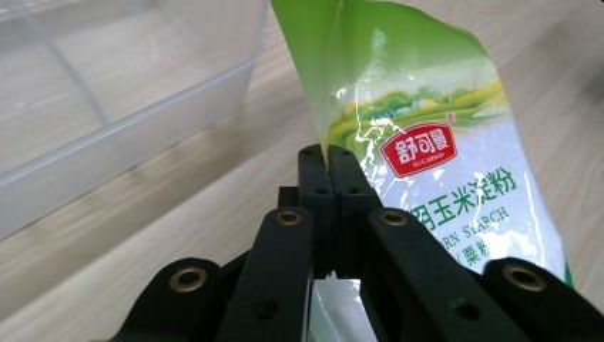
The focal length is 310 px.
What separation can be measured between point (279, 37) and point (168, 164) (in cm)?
12.8

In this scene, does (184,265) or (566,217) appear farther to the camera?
(566,217)

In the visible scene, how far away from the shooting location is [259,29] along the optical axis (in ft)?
0.533

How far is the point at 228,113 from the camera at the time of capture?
189 millimetres

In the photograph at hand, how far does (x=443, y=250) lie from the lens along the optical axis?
65 millimetres

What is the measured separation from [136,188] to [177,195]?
21 mm

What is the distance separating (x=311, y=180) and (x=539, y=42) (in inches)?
14.42

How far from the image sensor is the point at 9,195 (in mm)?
110

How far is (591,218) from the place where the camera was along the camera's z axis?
23.2 centimetres

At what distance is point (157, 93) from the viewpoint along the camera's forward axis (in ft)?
0.619

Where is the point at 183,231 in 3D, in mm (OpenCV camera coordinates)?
(-61, 31, 158)

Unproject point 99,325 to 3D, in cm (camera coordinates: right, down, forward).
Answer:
(-8.8, 6.7, 13.3)

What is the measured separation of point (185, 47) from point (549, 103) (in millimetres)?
315

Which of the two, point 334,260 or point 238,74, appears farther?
point 238,74

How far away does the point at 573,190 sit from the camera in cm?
24.1

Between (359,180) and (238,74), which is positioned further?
(238,74)

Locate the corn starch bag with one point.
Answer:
[428, 143]

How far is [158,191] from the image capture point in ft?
0.537
